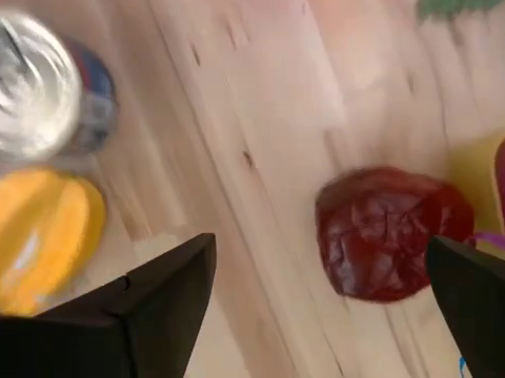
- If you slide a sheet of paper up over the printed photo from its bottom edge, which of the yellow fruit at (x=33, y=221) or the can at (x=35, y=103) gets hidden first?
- the yellow fruit
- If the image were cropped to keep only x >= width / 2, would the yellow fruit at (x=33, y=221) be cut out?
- yes
